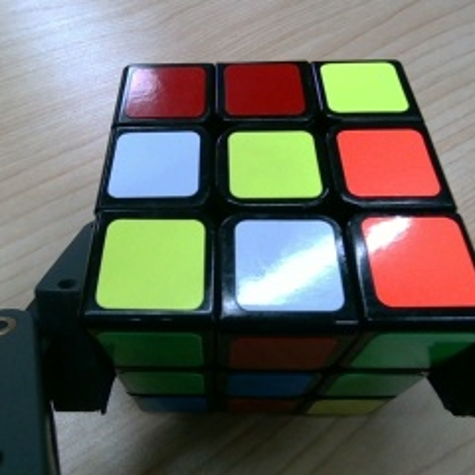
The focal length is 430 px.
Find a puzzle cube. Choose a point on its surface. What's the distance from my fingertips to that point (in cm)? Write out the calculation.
Where the fingertips would meet: pixel (251, 245), depth ≈ 11.2 cm
Puzzle cube: pixel (280, 198), depth ≈ 6.7 cm
Forward = object depth − fingertip depth = 6.7 − 11.2 = -4.5 cm
Right of the fingertips ≈ 0.0 cm
Down from the fingertips ≈ -0.8 cm
Straight-line distance = √(forward² + right² + down²) = √((-4.5)² + 0.0² + (-0.8)²) = 4.6 cm
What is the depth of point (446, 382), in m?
0.073
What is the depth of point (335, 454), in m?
0.099
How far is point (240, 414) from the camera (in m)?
0.104
